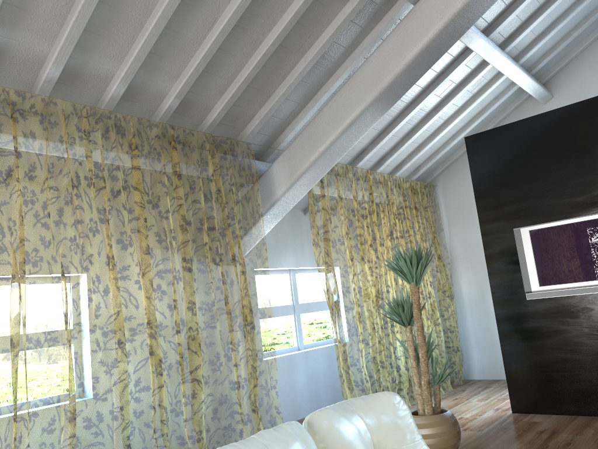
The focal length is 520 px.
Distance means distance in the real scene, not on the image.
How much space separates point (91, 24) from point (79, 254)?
19.5ft

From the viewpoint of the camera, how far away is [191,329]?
1205cm

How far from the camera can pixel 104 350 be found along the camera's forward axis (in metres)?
7.94

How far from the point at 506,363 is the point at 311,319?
2.26 meters

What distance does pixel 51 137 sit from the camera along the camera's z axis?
820 centimetres

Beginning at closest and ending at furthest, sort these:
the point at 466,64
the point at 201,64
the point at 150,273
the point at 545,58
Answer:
the point at 201,64, the point at 466,64, the point at 545,58, the point at 150,273

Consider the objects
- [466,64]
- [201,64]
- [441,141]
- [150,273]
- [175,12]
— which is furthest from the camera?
[150,273]

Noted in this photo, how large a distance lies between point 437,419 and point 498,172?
2362 millimetres

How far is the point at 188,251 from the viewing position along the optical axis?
13.2 meters

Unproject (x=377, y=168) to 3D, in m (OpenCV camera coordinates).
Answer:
(0.92, -0.65, 6.05)

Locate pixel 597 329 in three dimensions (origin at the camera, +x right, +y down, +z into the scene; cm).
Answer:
(245, 86, 426)

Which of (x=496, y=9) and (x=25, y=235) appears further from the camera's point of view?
(x=25, y=235)

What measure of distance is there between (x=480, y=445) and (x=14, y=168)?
25.0ft

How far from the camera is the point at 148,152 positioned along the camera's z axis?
885 centimetres

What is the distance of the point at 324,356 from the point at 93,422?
3.87m

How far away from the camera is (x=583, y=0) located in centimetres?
510

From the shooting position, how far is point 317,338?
20.2 feet

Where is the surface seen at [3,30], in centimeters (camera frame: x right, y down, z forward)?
(-160, -105, 281)

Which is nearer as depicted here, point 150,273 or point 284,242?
point 284,242

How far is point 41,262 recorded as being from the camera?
7939 millimetres

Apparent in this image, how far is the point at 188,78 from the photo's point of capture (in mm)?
3591

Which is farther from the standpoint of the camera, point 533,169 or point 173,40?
point 533,169

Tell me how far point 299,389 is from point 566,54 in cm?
484
